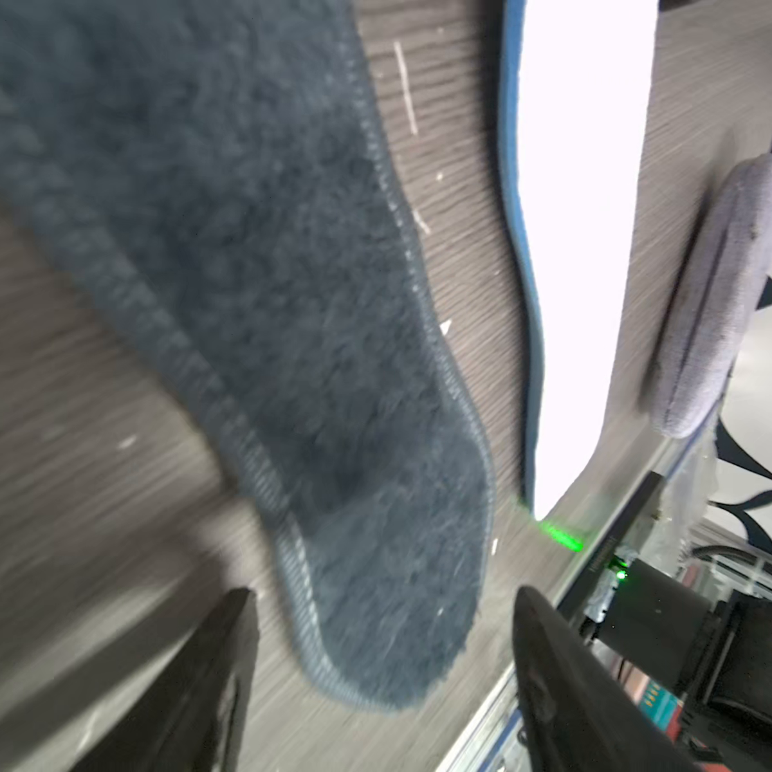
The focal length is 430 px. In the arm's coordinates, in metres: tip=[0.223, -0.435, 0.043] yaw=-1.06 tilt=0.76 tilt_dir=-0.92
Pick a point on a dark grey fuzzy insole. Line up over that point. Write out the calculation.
Dark grey fuzzy insole: pixel (172, 132)
Going straight down, the gripper lands at: (332, 574)
Gap right in the image ≈ -0.024 m
Gap up in the image ≈ 0.089 m
Image right, in the arm's axes = (cos(yaw), sin(yaw)) = (cos(-1.06), sin(-1.06)) = (0.489, -0.872)
Image up, in the arm's axes = (-sin(yaw), cos(yaw)) = (0.872, 0.489)
Move = gap right · image right + gap up · image up = -0.024 · (0.489, -0.872) + 0.089 · (0.872, 0.489) = (0.066, 0.064) m
New position = tip + move = (0.223, -0.435) + (0.066, 0.064) = (0.289, -0.371) m
Distance to move = √(0.066² + 0.064²) = 0.092 m
Lined up before the move (within 0.02 m)? 0.092 ≥ 0.02, so no
